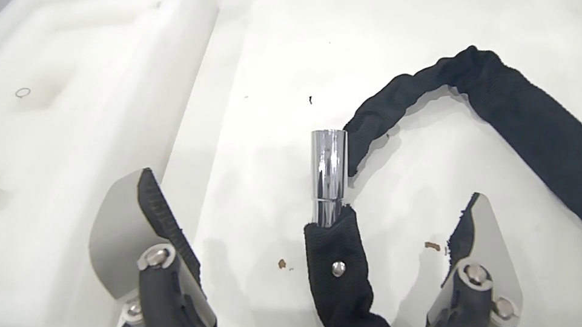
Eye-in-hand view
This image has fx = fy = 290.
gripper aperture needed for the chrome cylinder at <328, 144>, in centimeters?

1.7 centimeters

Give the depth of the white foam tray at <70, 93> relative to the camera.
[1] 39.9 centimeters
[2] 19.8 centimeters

2

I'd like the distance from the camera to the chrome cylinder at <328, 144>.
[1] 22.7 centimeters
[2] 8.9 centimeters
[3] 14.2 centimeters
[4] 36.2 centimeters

3

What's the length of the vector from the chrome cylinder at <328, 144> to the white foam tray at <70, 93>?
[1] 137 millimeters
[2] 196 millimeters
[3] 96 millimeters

2

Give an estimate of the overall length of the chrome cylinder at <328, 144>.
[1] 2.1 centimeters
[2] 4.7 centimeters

2

